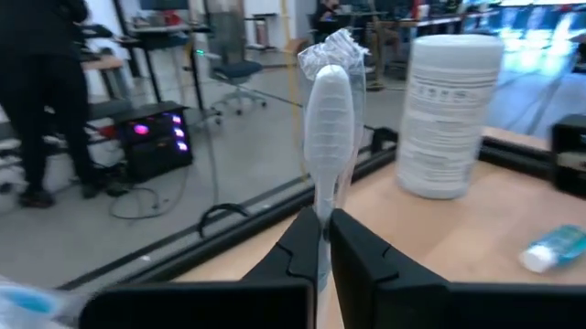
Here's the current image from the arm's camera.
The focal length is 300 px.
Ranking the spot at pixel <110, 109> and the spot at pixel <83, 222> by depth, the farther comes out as the spot at pixel <110, 109>.
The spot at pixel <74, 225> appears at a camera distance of 5.8 ft.
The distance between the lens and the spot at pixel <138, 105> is 7.5 ft.
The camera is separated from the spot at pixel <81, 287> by 4.4 ft.
